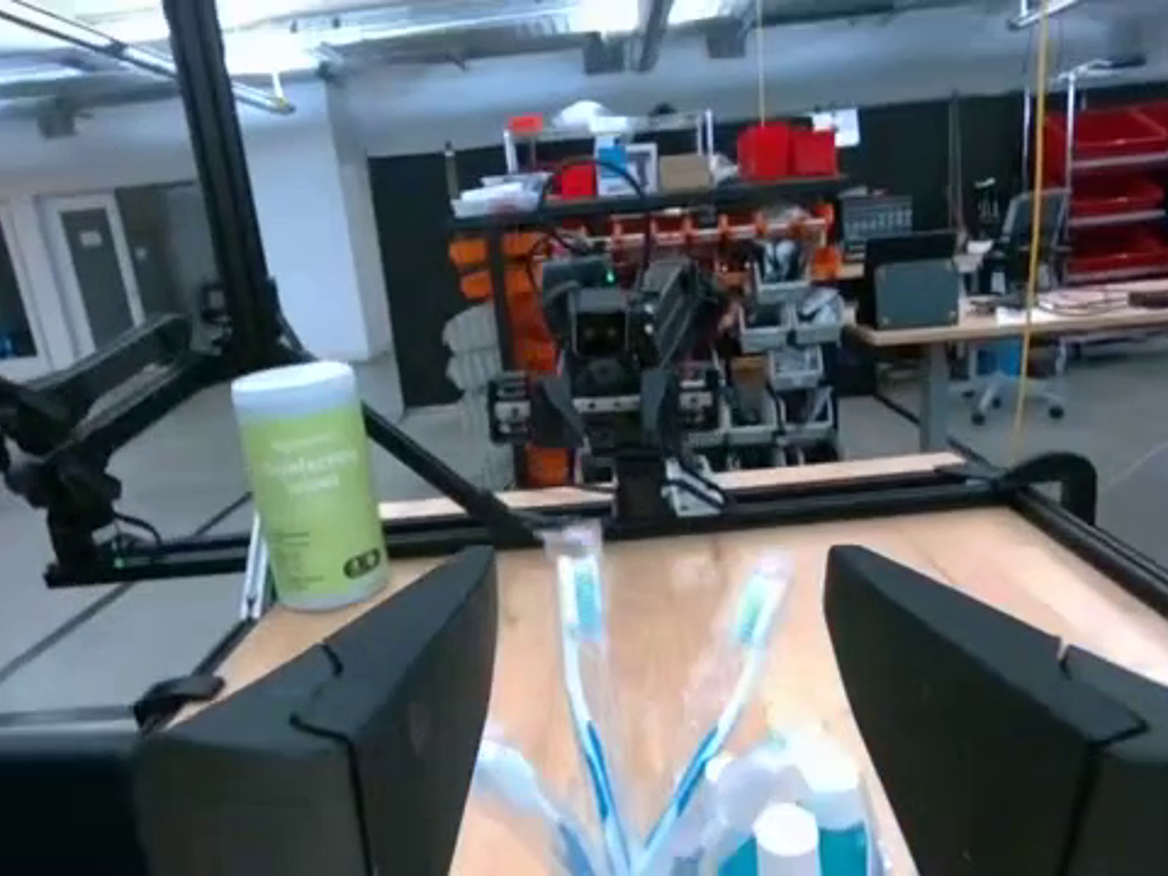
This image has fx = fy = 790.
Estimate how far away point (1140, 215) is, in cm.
420.8
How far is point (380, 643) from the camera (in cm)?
7.4
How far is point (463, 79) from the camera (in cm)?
495.0
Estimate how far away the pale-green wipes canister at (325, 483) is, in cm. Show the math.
Physical span ≈ 10.0 cm
Edge pixels: (253, 499), (368, 474)
Apparent span = √((368 - 253)² + (499 - 474)²) = 118 px
Depth = focal length · physical span / apparent span = 790 · 10.0 / 118 = 66.9 cm
